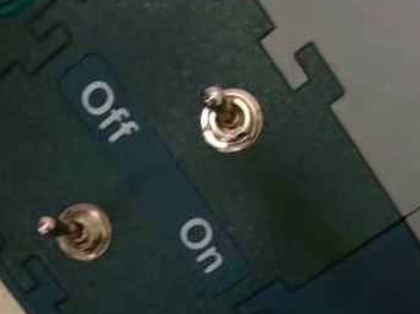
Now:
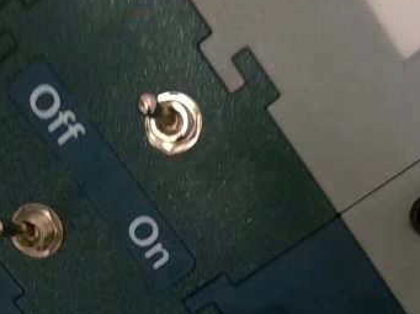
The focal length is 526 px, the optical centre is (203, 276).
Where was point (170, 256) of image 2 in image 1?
[224, 260]
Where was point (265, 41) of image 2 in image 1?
[331, 37]
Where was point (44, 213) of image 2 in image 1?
[93, 214]
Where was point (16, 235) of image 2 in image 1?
[63, 236]
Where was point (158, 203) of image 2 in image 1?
[212, 205]
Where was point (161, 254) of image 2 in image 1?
[215, 258]
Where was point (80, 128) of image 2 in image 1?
[133, 126]
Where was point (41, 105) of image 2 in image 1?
[93, 102]
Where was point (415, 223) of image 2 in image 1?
out of view
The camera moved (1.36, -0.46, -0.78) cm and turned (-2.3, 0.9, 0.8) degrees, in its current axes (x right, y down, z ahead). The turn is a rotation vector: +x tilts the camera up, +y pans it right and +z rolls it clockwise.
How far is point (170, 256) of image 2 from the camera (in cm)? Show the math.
Match in image 1: (224, 260)
Lens distortion: small
With the camera's turn undone = (224, 260) rotated by (2.3, -0.9, -0.8) degrees = (215, 239)
Disparity in x = 215 - 170 = 45 px
Pixels from centre = 215 - 203 = 12 px
Depth = (focal length * move right - pixels from centre * move ahead) / disparity = (526 * 1.36 - 12 * (-0.78)) / 45 = (715.36 - (-9.36)) / 45 = 724.72 / 45 = 16.1 cm
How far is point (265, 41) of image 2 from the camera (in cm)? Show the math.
Match in image 1: (331, 37)
Lens distortion: small
With the camera's turn undone = (331, 37) rotated by (2.3, -0.9, -0.8) degrees = (321, 10)
Disparity in x = 321 - 265 = 56 px
Pixels from centre = 321 - 203 = 118 px
Depth = (focal length * move right - pixels from centre * move ahead) / disparity = (526 * 1.36 - 118 * (-0.78)) / 56 = (715.36 - (-92.04)) / 56 = 807.4 / 56 = 14.4 cm
